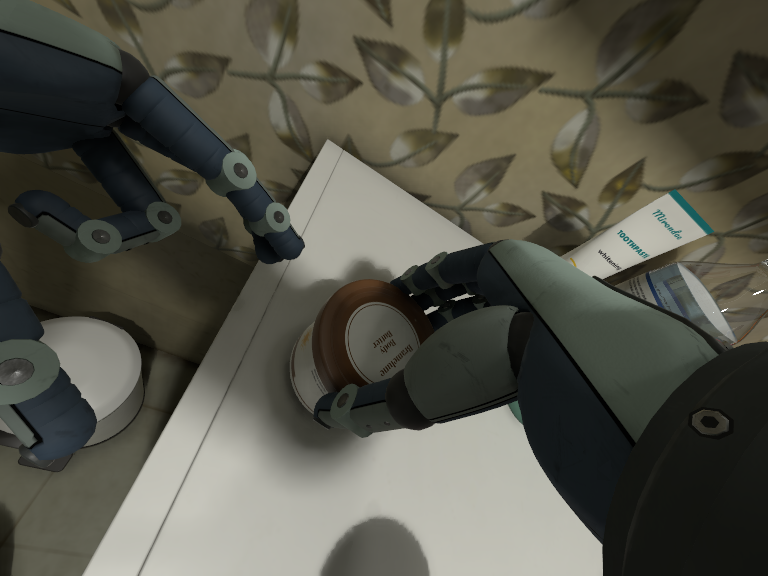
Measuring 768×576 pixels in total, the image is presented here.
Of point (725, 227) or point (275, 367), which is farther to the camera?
point (725, 227)

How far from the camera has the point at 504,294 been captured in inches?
3.60

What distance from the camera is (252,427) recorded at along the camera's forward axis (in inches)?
6.52

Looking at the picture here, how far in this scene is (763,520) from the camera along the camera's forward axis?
0.029m

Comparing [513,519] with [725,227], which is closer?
[513,519]

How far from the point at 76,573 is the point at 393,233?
0.986 metres

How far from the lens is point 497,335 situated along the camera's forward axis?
76 millimetres

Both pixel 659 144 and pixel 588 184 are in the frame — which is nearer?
pixel 659 144

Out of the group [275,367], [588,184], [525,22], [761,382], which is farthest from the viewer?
[588,184]

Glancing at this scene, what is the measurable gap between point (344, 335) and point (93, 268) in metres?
0.702

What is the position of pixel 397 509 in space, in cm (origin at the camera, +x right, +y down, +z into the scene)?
(0.8, 13.1, 18.6)

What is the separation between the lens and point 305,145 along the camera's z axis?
321 mm

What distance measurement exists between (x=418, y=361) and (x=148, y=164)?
17.37 inches

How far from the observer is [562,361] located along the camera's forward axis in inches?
2.40

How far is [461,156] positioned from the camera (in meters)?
0.301

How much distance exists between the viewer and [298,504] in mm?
161

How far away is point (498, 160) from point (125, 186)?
0.286 m

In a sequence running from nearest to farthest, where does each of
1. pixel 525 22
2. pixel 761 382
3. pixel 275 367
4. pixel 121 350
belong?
1. pixel 761 382
2. pixel 275 367
3. pixel 525 22
4. pixel 121 350

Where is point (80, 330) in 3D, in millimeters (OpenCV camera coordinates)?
(-563, 79, 585)

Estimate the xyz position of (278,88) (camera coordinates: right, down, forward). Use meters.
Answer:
(-0.094, -0.178, 0.282)

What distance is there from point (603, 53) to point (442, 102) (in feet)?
0.378

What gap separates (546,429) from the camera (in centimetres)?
6.2

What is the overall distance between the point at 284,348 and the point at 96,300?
78.2cm
